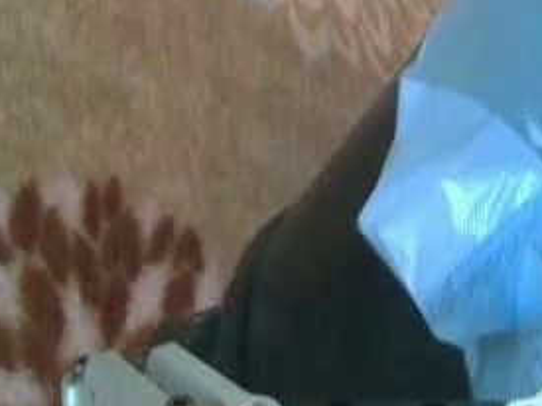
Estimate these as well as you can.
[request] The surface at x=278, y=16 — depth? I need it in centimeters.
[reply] 54.6 centimeters
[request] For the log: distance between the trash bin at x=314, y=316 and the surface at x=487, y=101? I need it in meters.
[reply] 0.136 meters
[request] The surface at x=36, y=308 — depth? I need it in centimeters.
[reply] 34.6 centimeters
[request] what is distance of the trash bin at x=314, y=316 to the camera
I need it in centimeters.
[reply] 33.3 centimeters
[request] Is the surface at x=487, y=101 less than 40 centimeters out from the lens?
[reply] Yes
